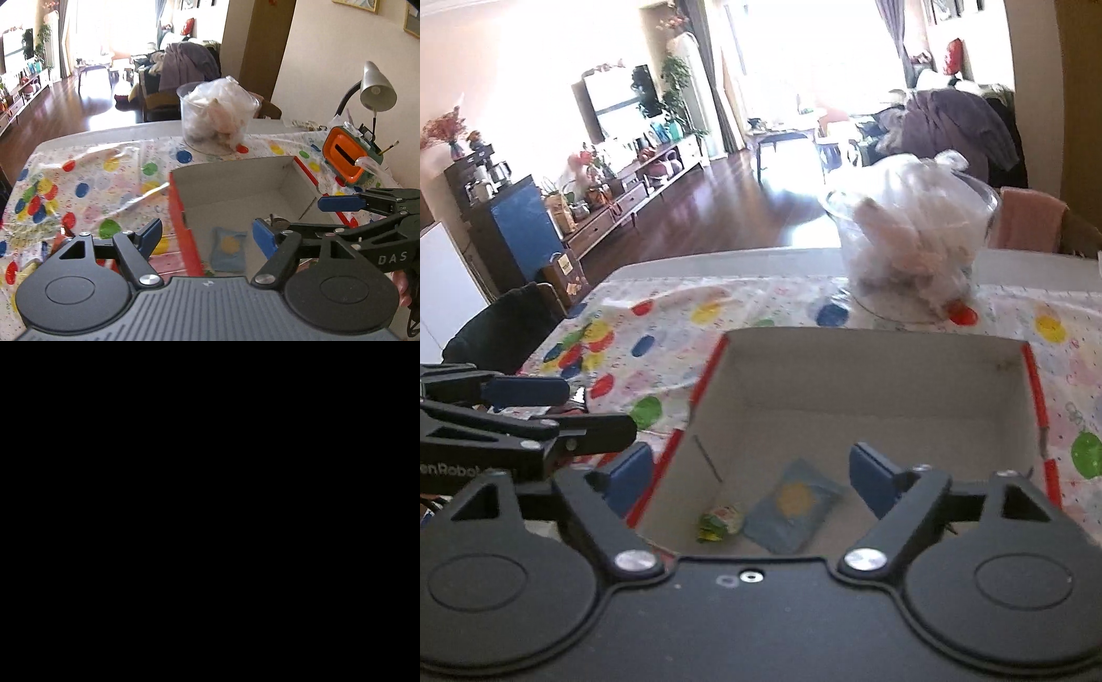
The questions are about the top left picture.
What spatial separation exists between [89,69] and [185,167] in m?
3.337

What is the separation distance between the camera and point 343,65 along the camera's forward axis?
26.91 inches

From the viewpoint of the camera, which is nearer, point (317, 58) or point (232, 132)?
point (232, 132)

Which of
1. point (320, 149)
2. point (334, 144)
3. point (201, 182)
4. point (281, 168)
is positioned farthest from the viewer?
point (320, 149)

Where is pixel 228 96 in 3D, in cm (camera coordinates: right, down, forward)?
(4.9, -19.1, 45.1)

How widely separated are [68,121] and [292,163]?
106.01 inches

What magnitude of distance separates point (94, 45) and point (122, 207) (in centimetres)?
462.2

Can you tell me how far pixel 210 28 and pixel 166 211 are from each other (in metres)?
2.440

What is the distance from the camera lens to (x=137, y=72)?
185.7 cm

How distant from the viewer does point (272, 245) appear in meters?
0.103

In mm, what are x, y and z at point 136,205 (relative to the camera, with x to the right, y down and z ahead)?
(-149, 63, 387)

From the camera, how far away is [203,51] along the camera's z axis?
1668 mm

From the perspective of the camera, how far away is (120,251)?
76mm

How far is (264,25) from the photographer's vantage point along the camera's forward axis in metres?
1.721

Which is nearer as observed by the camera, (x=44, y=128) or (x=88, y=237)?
(x=88, y=237)

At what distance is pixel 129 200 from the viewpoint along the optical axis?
395 millimetres

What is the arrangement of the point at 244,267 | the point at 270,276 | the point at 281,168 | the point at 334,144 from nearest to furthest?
the point at 270,276 < the point at 244,267 < the point at 281,168 < the point at 334,144

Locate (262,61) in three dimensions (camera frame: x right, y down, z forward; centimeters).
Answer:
(66.2, -139.1, 206.4)

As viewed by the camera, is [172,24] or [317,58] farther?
[172,24]

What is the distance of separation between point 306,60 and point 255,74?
4.546ft

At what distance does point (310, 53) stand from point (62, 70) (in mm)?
4830

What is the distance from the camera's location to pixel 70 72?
332.7cm

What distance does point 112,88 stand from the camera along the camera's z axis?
289.0cm
